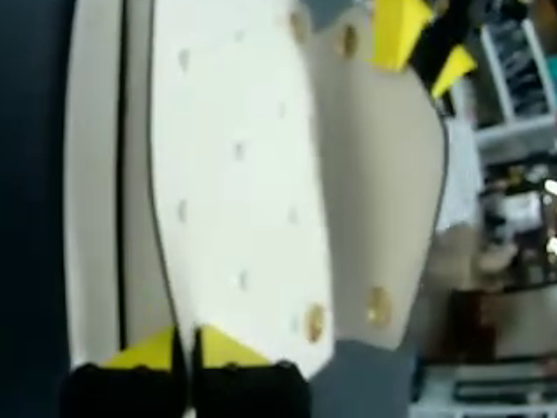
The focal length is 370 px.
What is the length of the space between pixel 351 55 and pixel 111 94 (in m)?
0.13

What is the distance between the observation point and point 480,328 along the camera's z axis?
3.85 meters

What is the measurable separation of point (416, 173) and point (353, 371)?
0.21 meters

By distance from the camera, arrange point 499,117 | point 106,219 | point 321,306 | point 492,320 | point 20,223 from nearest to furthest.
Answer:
point 20,223 < point 106,219 < point 321,306 < point 499,117 < point 492,320

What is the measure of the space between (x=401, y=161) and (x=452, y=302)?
181.22 inches

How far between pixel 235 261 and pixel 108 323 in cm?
5.3

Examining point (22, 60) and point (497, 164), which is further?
point (497, 164)

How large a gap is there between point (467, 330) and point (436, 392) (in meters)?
1.10

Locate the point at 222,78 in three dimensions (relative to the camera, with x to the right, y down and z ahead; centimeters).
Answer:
(-1.8, -4.6, 12.6)

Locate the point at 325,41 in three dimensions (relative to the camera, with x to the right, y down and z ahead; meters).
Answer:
(0.031, -0.096, 0.203)

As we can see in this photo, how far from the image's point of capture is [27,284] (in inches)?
4.16

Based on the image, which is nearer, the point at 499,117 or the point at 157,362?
the point at 157,362

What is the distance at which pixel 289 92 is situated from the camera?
0.17m

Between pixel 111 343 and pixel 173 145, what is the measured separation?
0.254ft

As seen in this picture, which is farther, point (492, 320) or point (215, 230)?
point (492, 320)

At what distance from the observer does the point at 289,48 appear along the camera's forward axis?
176 millimetres

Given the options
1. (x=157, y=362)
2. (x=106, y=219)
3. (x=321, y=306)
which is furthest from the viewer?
(x=321, y=306)

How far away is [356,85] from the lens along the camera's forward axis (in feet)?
0.63

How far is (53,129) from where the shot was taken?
12.0cm

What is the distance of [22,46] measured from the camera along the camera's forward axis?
10.9 cm

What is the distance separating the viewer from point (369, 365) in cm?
34.1

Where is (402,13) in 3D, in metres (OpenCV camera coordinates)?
(0.061, -0.086, 0.148)

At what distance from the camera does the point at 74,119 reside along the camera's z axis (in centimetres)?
12.9
